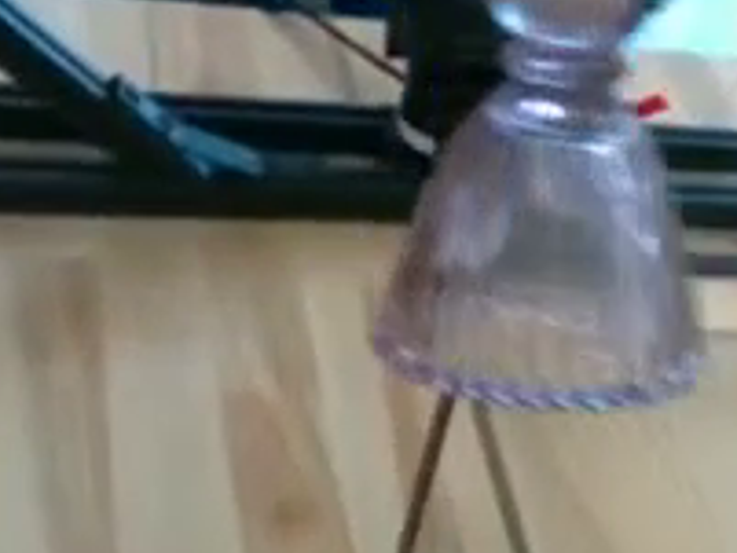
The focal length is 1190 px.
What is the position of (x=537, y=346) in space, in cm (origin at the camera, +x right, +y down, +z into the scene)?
(3.1, 1.2, 21.7)

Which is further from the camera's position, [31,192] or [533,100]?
[31,192]

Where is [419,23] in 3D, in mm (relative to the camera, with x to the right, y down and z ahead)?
(27, -115, 576)

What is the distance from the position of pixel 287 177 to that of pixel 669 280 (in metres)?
0.40

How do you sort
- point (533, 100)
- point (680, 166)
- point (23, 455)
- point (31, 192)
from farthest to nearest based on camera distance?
point (680, 166), point (31, 192), point (23, 455), point (533, 100)

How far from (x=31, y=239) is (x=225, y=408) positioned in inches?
5.04

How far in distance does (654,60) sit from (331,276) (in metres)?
0.31

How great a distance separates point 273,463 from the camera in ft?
1.68

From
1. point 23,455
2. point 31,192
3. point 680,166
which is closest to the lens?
point 23,455

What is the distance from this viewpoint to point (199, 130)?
1.986ft

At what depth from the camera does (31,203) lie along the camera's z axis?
23.62 inches

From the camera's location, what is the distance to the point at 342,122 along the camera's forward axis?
652 millimetres

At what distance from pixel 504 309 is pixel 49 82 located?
377 millimetres

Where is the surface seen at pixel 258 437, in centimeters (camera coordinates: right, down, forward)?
(-4.3, 6.8, 52.0)

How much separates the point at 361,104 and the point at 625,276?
0.46m

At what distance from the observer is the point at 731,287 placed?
0.64 m

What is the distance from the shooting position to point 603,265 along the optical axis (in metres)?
0.22

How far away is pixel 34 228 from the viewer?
59.7 centimetres

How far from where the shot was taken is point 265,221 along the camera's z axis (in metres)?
0.62

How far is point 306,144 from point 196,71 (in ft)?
0.27

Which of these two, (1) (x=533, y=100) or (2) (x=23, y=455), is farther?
(2) (x=23, y=455)

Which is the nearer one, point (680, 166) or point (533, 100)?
point (533, 100)

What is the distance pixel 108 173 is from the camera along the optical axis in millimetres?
605
